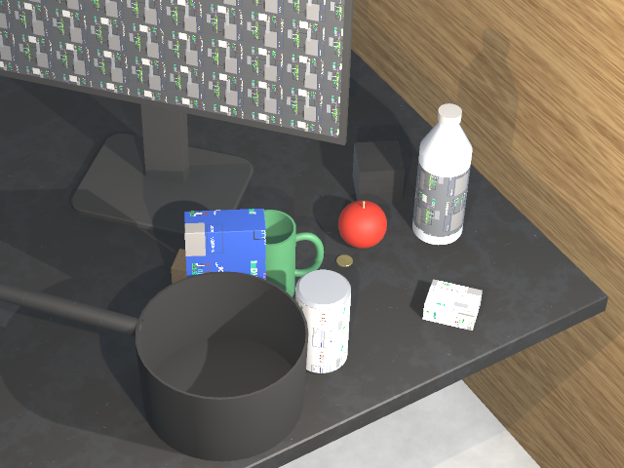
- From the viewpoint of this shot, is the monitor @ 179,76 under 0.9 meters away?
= No
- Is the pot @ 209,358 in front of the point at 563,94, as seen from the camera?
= Yes
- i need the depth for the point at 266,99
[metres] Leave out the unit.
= 1.95
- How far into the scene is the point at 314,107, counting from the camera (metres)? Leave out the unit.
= 1.93
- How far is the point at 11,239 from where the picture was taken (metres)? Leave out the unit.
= 2.04
